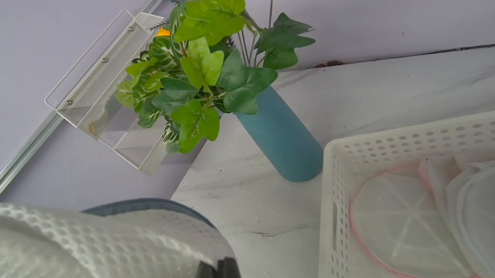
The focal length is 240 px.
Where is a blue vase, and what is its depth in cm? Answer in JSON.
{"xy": [276, 129], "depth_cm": 40.4}
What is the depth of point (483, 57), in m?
0.39
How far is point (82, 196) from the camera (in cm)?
68.2
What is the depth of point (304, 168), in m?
0.46
